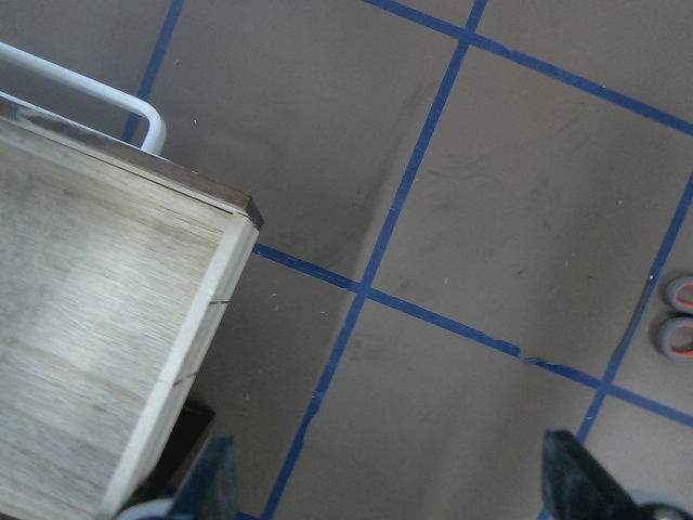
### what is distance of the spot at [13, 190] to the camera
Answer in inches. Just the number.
13.4

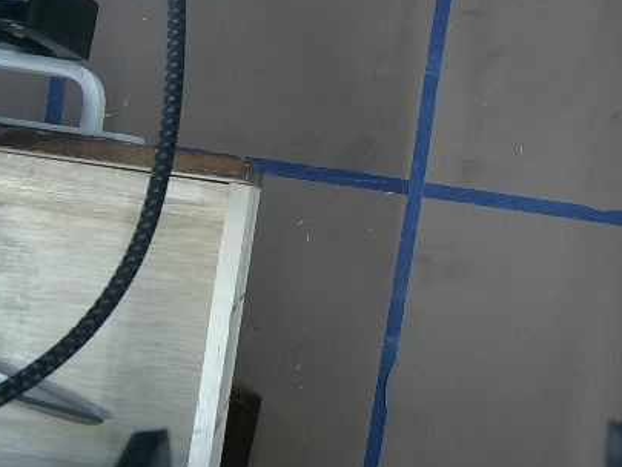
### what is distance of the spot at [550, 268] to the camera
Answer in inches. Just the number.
18.7

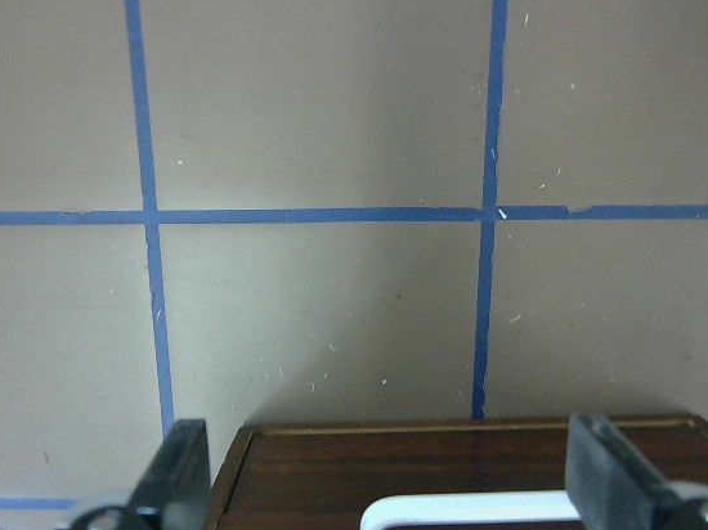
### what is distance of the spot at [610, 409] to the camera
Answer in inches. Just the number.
17.7

